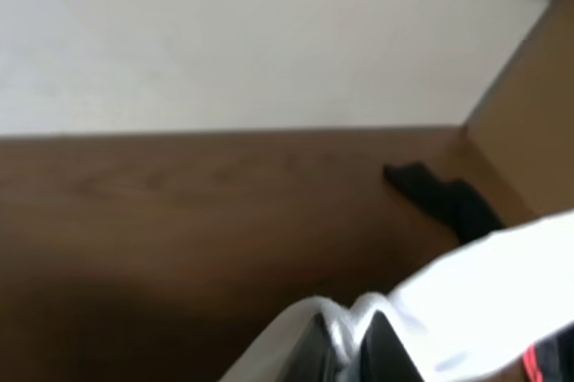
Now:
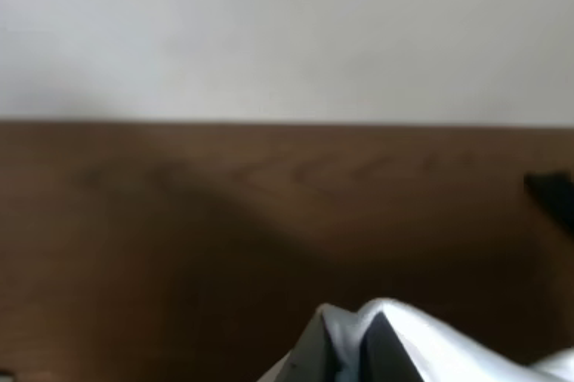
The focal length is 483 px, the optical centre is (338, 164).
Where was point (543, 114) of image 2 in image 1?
[393, 114]
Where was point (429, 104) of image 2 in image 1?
[284, 107]
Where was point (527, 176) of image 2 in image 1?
[385, 168]
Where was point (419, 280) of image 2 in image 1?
[290, 271]
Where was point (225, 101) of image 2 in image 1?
[62, 110]
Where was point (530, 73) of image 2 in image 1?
[373, 72]
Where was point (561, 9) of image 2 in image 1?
[389, 7]
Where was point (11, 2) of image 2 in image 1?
out of view
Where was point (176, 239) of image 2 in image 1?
[7, 256]
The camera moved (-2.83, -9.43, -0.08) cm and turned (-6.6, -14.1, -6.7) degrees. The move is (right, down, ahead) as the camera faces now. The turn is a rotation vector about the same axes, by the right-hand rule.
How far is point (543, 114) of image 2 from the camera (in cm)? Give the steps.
Same point in image 1: (393, 114)
Lens distortion: small
With the camera's turn undone = (393, 114) rotated by (6.6, 14.1, 6.7) degrees = (531, 66)
Shift in y = 66 - 114 = -48 px
Pixels from centre = 66 - 164 = -98 px
Depth = (focal length * move down - pixels from centre * move ahead) / shift = (483 * (-9.43) - (-98) * (-0.08)) / (-48) = (-4554.69 - 7.84) / (-48) = -4562.53 / (-48) = 95.1 cm
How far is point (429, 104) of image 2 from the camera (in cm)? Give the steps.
Same point in image 1: (284, 107)
Lens distortion: small
With the camera's turn undone = (284, 107) rotated by (6.6, 14.1, 6.7) degrees = (414, 50)
Shift in y = 50 - 104 = -54 px
Pixels from centre = 50 - 164 = -114 px
Depth = (focal length * move down - pixels from centre * move ahead) / shift = (483 * (-9.43) - (-114) * (-0.08)) / (-54) = (-4554.69 - 9.12) / (-54) = -4563.81 / (-54) = 84.5 cm
